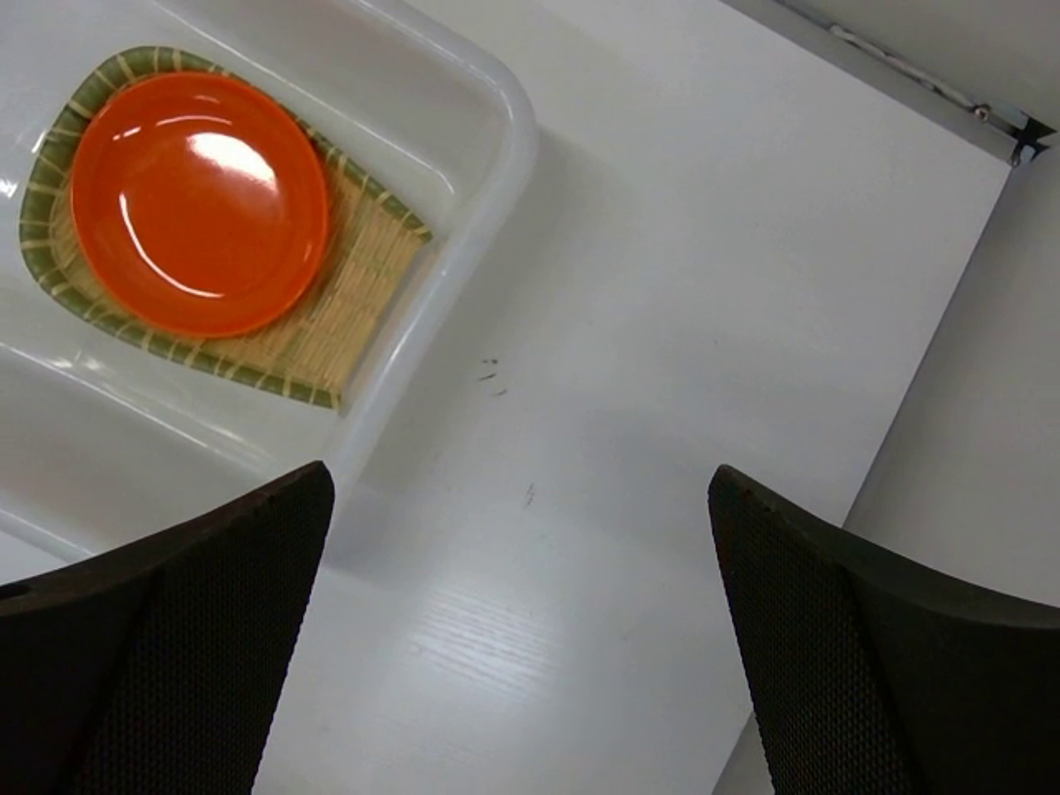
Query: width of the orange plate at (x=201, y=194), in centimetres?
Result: around 14.6 centimetres
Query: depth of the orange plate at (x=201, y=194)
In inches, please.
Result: around 15.1 inches
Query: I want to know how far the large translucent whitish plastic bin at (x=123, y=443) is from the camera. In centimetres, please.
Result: around 41.2 centimetres
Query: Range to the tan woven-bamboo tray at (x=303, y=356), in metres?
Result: around 0.400 metres
